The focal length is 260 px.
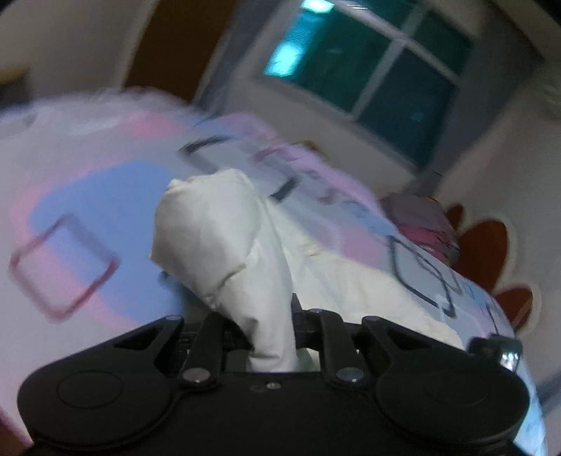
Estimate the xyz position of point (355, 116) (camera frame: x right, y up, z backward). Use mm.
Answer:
(623, 956, -1821)

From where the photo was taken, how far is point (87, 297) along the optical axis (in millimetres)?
197

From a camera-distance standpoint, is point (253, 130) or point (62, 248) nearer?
point (62, 248)

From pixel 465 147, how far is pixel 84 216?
2.367 meters

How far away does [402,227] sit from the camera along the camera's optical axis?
1.497 m

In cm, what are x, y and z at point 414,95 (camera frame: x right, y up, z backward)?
(110.7, 113.8, -163.3)

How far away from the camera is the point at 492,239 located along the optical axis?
4.215 feet

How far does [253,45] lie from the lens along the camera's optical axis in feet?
5.213

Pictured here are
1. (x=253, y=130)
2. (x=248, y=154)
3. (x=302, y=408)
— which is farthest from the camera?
(x=253, y=130)

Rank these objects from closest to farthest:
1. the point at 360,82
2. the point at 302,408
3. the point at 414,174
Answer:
the point at 302,408 < the point at 360,82 < the point at 414,174

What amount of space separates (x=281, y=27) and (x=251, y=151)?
5.228 feet

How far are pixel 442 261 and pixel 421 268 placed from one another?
101.7 cm

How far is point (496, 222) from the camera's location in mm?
1295

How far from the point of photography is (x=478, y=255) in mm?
1362

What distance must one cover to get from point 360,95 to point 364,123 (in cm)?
22.5

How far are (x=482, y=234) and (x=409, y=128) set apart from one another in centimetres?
101.4

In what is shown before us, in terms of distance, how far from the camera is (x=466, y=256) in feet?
4.775

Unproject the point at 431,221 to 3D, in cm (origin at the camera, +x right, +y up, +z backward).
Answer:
(104.9, 11.6, -152.7)

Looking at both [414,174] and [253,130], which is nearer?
[253,130]

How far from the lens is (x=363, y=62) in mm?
1591

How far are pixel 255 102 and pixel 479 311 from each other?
193.8 cm

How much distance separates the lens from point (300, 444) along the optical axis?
39 millimetres

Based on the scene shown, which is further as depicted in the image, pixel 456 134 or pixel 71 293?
pixel 456 134
